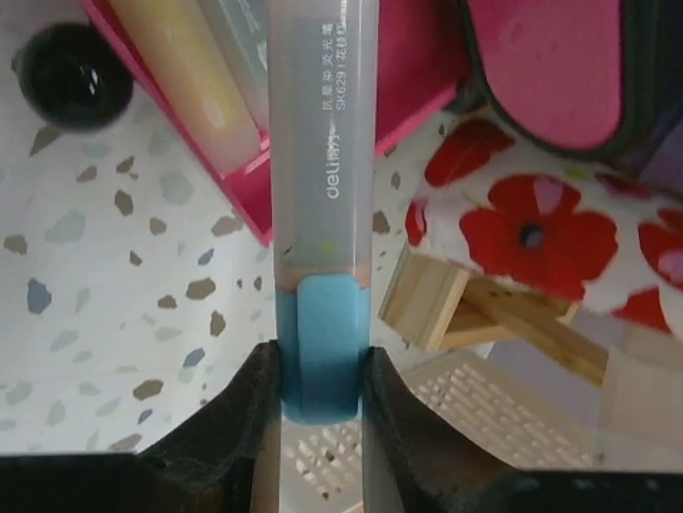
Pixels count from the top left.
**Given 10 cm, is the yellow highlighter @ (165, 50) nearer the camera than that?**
no

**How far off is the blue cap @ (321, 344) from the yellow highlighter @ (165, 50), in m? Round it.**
0.11 m

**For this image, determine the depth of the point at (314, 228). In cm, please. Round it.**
11 cm

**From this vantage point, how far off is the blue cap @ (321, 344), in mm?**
121 mm

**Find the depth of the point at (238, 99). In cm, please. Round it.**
20 cm

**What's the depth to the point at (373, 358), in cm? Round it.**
12 cm

